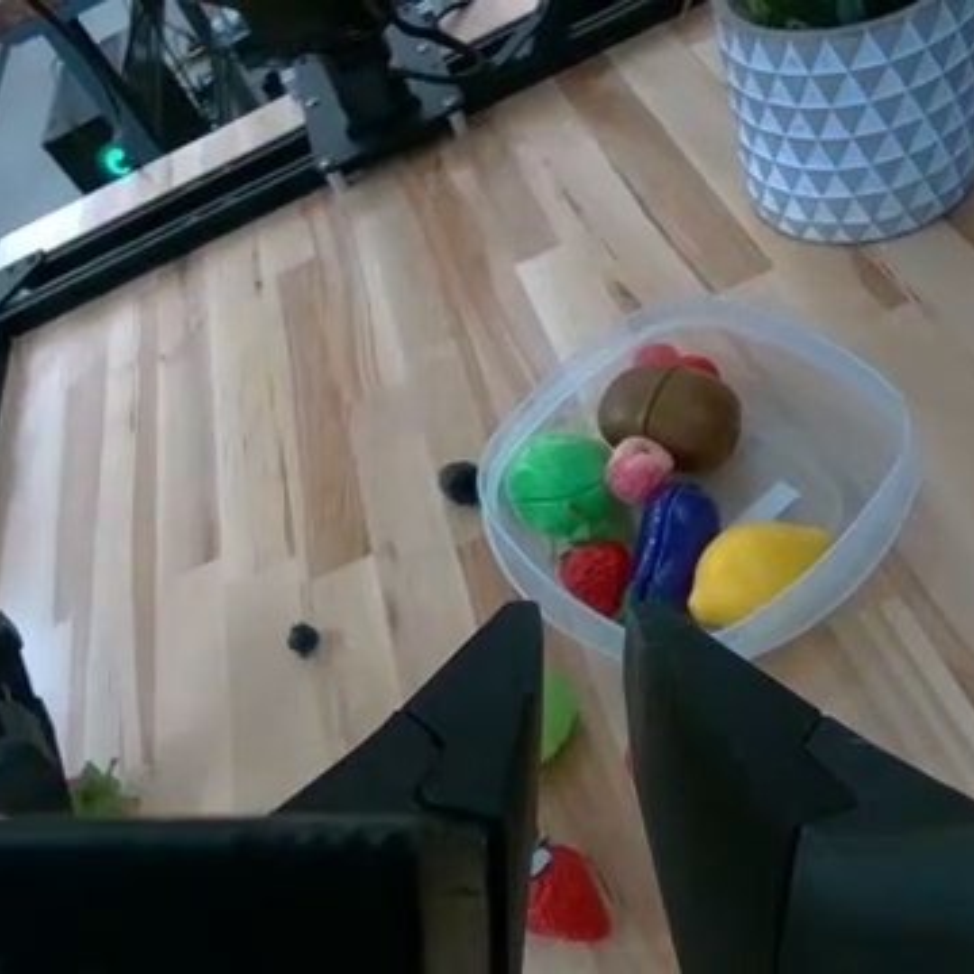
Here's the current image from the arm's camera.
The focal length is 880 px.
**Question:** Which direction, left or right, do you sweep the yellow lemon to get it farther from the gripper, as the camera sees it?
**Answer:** right

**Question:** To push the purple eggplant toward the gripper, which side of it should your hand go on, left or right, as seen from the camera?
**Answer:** right

